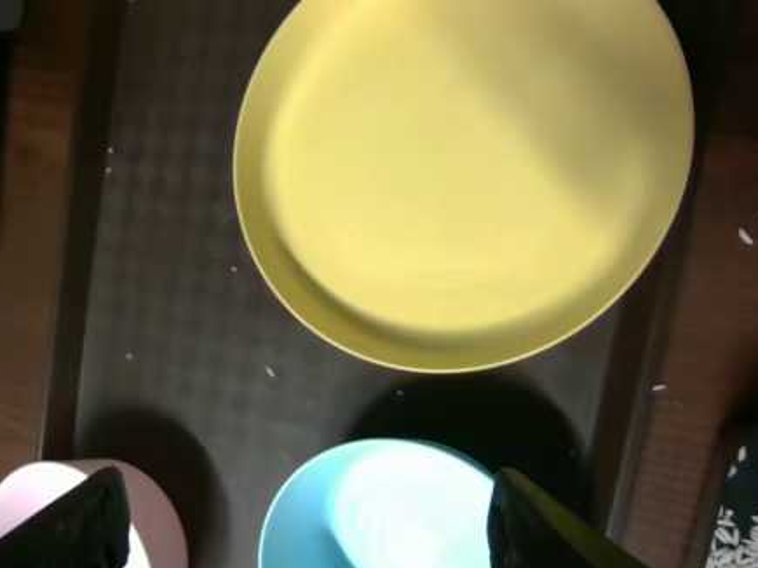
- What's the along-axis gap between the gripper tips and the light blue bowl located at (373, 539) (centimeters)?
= 12.6
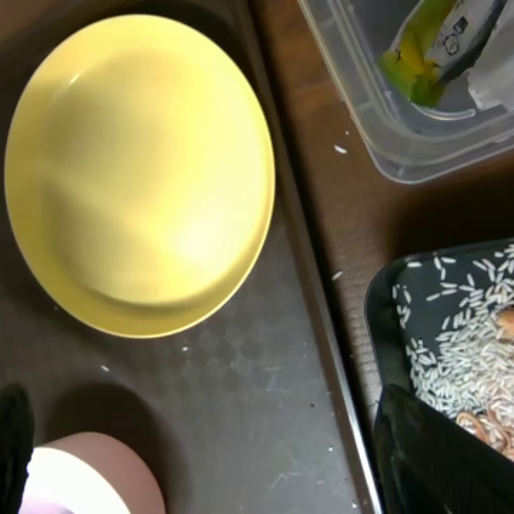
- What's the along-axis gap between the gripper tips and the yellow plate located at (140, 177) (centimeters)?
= 20.6
